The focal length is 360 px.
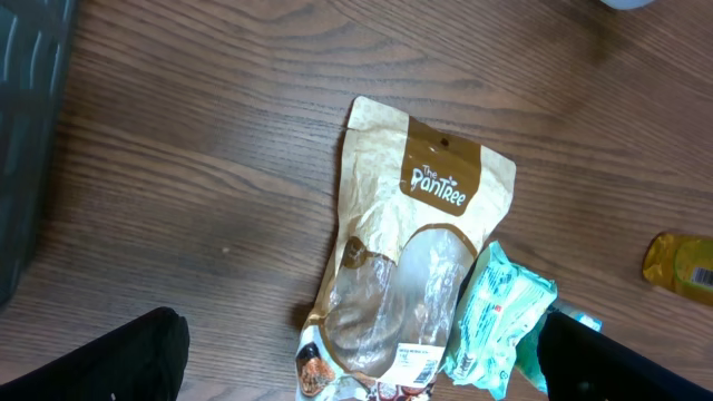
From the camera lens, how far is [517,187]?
32.2 centimetres

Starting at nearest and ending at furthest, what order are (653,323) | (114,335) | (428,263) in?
(114,335) < (428,263) < (653,323)

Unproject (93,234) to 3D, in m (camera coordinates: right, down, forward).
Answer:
(-0.170, 0.022, 0.230)

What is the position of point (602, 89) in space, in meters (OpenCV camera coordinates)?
(0.228, -0.104, 0.335)

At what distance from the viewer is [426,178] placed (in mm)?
262

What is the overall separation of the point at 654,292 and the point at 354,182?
0.377 m

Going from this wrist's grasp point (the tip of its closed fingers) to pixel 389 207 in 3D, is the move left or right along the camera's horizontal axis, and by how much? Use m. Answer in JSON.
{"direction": "right", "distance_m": 0.023}

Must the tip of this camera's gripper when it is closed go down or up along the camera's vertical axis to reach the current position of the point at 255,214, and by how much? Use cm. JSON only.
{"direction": "up", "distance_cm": 2.4}

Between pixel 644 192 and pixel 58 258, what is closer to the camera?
pixel 58 258

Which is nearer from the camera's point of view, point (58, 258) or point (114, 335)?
point (114, 335)

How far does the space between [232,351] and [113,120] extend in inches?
7.00

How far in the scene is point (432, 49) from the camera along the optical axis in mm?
281

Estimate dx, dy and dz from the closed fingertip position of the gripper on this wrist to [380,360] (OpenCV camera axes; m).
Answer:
(0.017, 0.081, 0.164)

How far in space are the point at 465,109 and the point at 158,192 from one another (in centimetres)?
23.7

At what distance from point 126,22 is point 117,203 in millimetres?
112

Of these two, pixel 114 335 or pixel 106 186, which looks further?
pixel 106 186

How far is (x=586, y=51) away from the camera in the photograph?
0.324 meters

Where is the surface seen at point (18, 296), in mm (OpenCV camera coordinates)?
(-211, 60, 223)

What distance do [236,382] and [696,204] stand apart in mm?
500

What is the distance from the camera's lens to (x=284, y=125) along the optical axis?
0.256 m

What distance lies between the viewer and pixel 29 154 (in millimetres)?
186

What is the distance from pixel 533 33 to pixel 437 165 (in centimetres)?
15.1

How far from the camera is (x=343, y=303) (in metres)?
0.256

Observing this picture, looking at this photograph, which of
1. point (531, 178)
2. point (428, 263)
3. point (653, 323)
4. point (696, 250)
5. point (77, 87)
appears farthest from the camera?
point (653, 323)

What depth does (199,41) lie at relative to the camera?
23.3 centimetres

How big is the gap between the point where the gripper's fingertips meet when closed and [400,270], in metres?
0.170

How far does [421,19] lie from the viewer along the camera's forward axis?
27.5 centimetres
